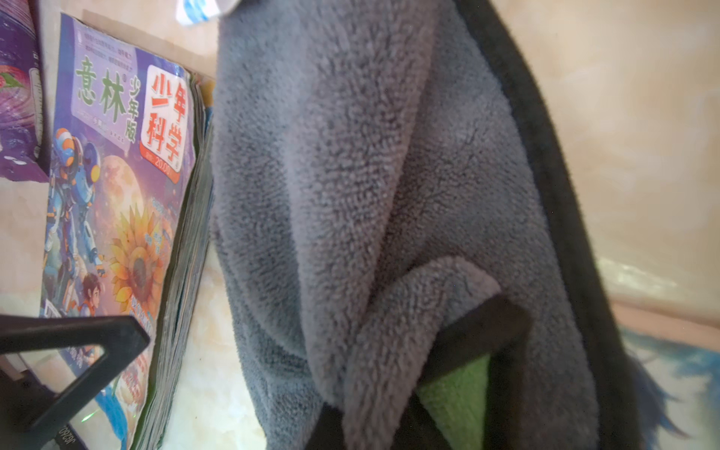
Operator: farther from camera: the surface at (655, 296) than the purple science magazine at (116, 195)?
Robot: No.
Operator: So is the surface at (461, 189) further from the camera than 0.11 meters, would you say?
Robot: No.
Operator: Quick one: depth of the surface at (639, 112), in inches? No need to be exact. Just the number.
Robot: 3
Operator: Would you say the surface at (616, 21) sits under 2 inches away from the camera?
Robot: No.
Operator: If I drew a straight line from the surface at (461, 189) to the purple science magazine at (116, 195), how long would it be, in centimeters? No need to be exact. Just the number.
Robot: 22
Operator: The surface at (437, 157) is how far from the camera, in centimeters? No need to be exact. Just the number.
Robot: 7
